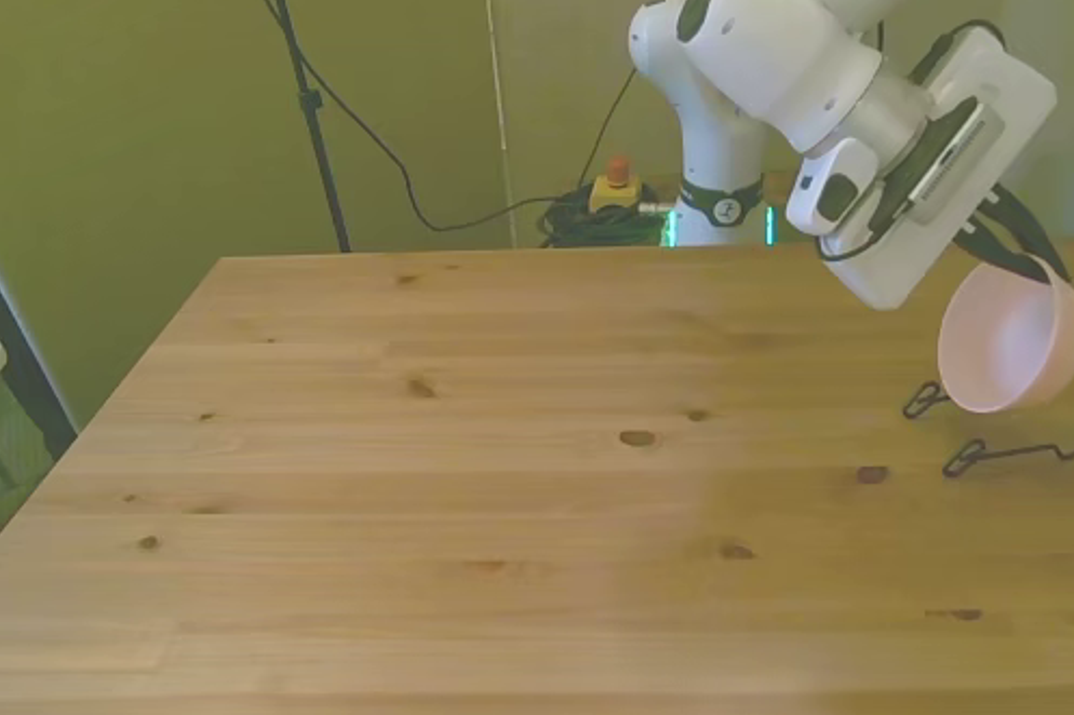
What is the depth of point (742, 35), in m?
0.56
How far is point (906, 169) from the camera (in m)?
0.59
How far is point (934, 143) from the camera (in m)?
0.60
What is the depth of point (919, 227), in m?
0.61
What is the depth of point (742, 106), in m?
0.60
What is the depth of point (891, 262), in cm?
61.4
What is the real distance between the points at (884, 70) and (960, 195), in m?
0.11
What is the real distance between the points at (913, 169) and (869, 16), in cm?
11.2
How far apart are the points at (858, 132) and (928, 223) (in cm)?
9.1
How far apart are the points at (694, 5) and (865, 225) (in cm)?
19.4
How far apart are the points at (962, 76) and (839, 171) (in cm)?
11.1
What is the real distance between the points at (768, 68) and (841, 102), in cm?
5.4
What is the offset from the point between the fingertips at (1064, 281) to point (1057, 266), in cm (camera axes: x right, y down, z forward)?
-1.2, -1.1, -1.4
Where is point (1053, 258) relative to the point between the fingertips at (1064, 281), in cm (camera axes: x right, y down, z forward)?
-1.6, -1.7, -1.5
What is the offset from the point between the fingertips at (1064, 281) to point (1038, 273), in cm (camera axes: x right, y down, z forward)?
-2.6, -0.6, -1.3
